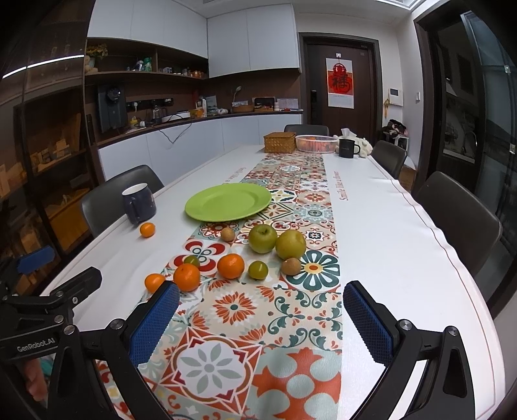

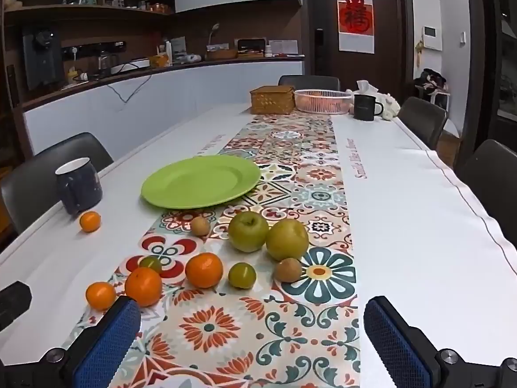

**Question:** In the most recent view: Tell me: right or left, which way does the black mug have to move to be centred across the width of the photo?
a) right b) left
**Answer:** a

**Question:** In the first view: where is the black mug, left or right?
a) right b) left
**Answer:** b

